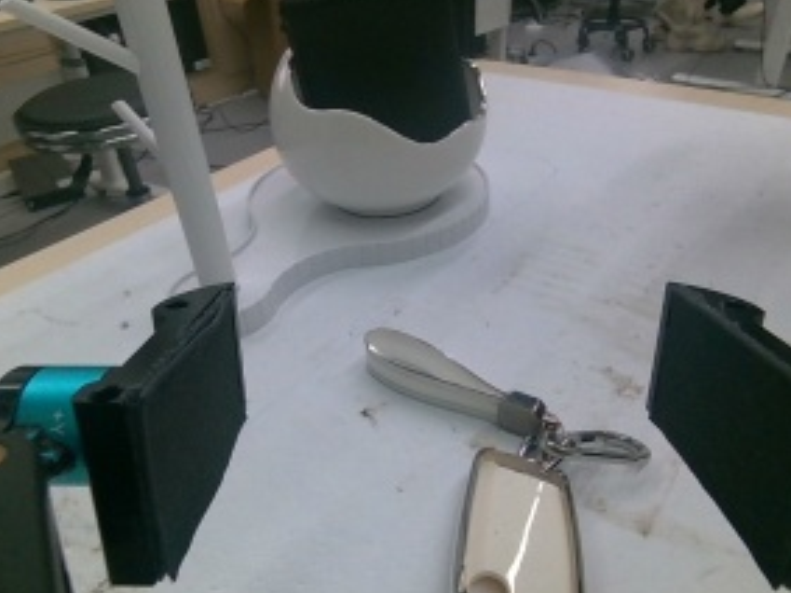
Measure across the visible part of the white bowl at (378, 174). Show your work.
Physical size: about 12.2 cm
Edge pixels: (273, 129), (479, 144)
Size in pixels = sqrt((479 - 273)^2 + (144 - 129)^2) = 207 px
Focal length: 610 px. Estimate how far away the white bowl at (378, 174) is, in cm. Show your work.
Depth = focal length * physical size / size in pixels = 610 * 12.2 / 207 = 36.0 cm
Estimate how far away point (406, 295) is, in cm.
33.9
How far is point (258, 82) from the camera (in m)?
2.717
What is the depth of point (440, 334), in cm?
31.0
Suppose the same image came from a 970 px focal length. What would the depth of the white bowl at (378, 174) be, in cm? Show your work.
Depth = focal length * physical size / size in pixels = 970 * 12.2 / 207 = 57.2 cm
